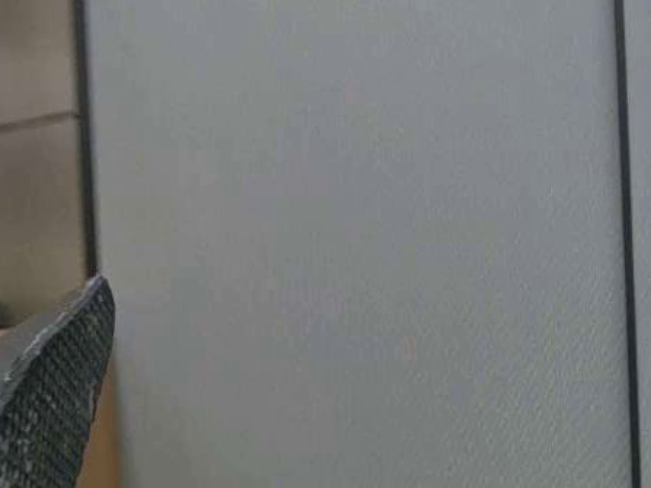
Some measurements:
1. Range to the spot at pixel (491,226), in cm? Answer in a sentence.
The range from the camera to the spot at pixel (491,226) is 50 cm.
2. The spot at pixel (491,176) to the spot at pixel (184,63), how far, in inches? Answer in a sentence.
As the crow flies, the spot at pixel (491,176) to the spot at pixel (184,63) is 10 in.
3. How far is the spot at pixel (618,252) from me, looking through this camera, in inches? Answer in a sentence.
The camera is separated from the spot at pixel (618,252) by 18 in.
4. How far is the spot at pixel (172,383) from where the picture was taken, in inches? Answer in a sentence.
From where the picture was taken, the spot at pixel (172,383) is about 26 in away.
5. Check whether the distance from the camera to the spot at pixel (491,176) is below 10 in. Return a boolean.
False
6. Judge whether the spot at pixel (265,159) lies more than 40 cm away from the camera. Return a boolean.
True
